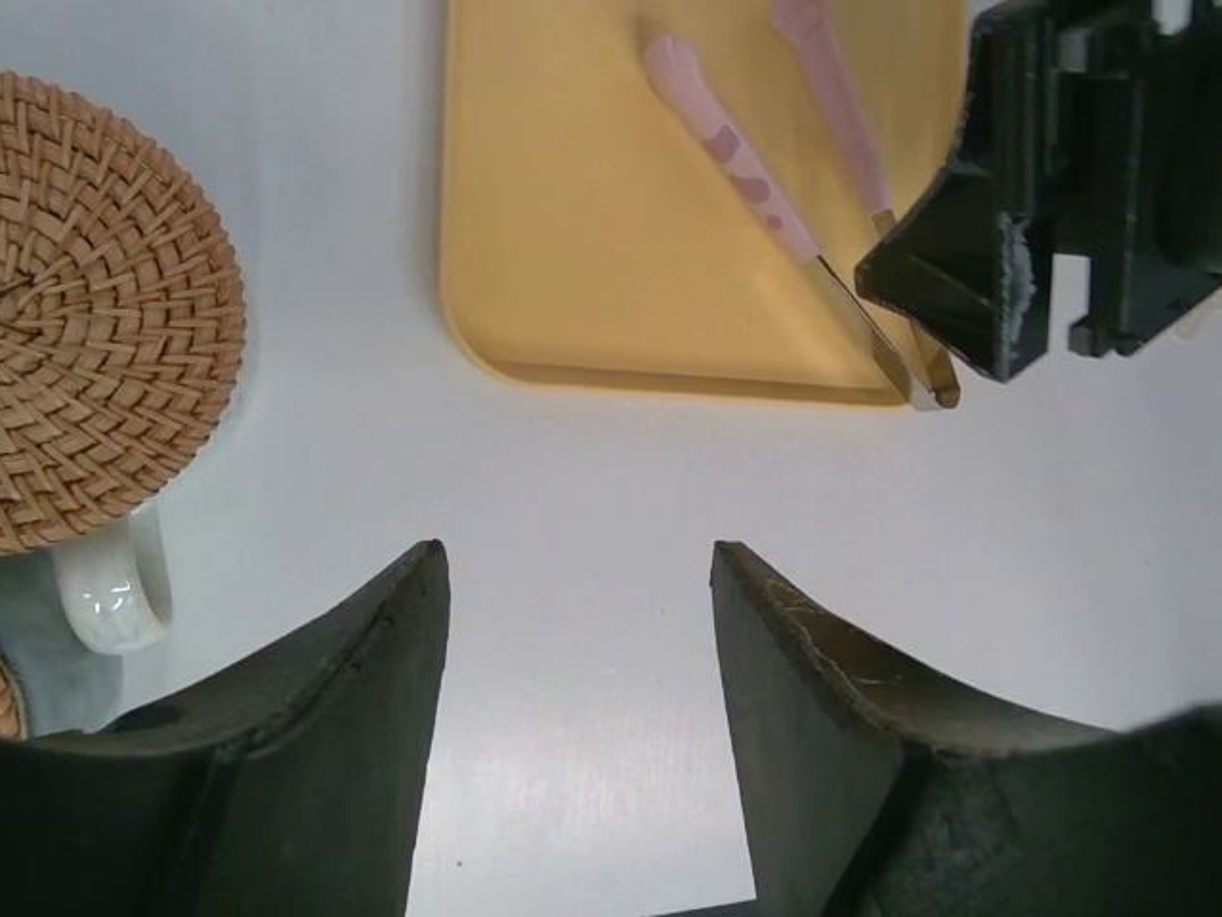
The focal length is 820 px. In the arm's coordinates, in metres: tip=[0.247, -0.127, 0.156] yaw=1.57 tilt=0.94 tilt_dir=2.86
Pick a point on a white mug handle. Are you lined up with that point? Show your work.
White mug handle: at (121, 583)
Going straight down, the gripper lands at: (434, 514)
Gap right in the picture: about -0.086 m
Gap up in the picture: about -0.009 m
Picture right, in the arm's axes = (cos(yaw), sin(yaw)) = (cos(1.57), sin(1.57)) = (0.001, 1.000)
Picture up, in the arm's axes = (-sin(yaw), cos(yaw)) = (-1.000, 0.001)
Move = gap right * picture right + gap up * picture up = -0.086 * (0.001, 1.000) + (-0.009) * (-1.000, 0.001) = (0.009, -0.086) m
Goal = tip + move = (0.247, -0.127) + (0.009, -0.086) = (0.256, -0.213) m
Length of the move = sqrt(0.009^2 + (-0.086)^2) = 0.086 m
Lined up (within 0.02 m)? 0.086 >= 0.02, so no
